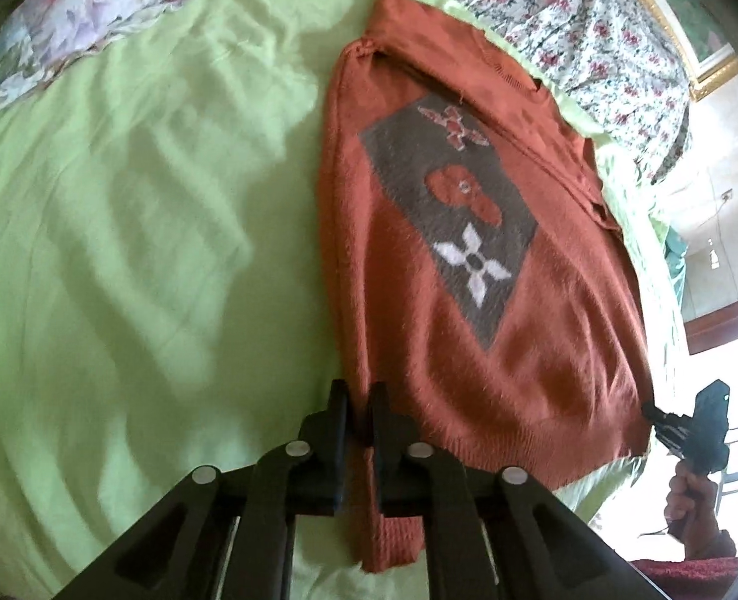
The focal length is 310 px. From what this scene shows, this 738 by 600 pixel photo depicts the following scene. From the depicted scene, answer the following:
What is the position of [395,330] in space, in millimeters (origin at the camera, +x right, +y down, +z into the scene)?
(13, 14, 144)

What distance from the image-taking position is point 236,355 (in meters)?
0.115

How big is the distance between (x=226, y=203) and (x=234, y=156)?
31mm

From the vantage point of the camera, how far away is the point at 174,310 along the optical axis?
10.7 centimetres

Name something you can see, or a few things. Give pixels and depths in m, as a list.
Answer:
- green bedsheet (143, 250): 0.105 m
- sweater (465, 285): 0.176 m
- grey panel (445, 210): 0.188 m

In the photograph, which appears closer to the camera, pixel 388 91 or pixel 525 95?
pixel 388 91

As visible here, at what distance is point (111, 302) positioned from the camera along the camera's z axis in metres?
0.093

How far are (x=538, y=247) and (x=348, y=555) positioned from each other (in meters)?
0.259

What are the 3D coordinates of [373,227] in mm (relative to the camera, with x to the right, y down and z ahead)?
(3, -38, 158)

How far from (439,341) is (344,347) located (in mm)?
53

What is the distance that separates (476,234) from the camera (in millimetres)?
196

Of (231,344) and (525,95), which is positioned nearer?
(231,344)

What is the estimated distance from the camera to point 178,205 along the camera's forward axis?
0.117 m

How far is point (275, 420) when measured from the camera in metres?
0.115

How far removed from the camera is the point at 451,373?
151 mm

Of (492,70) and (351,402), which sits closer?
(351,402)

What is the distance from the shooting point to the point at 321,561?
0.331 feet

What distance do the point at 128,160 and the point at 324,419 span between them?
0.514ft
